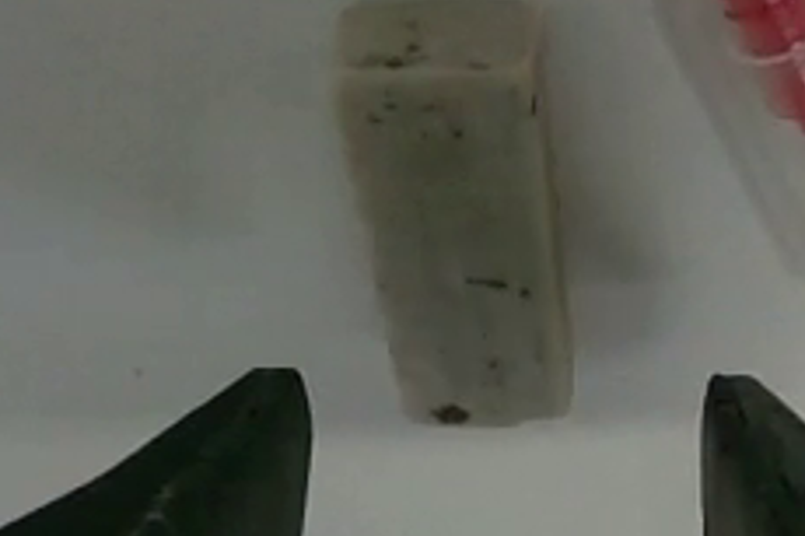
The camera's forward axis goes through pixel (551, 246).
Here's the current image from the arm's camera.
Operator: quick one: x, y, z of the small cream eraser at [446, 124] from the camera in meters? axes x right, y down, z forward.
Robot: (-0.010, -0.012, 0.133)
